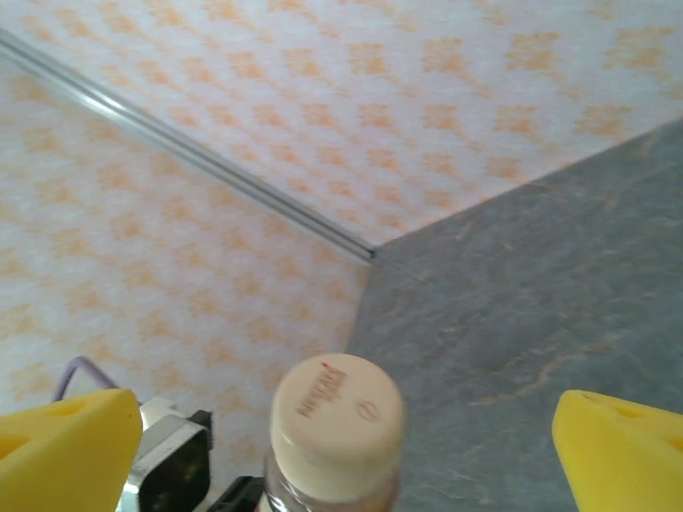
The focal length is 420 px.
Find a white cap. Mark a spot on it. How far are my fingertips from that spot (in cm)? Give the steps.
Where the fingertips would meet: at (347, 409), depth ≈ 9.3 cm
White cap: at (337, 418), depth ≈ 9.5 cm
Forward = object depth - fingertip depth = 9.5 - 9.3 = 0.2 cm
Right of the fingertips ≈ -0.2 cm
Down from the fingertips ≈ 0.3 cm
Distance = √(forward² + right² + down²) = √(0.2² + (-0.2)² + 0.3²) = 0.4 cm
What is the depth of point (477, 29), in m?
0.43
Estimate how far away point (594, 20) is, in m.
0.39
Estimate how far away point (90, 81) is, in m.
0.75
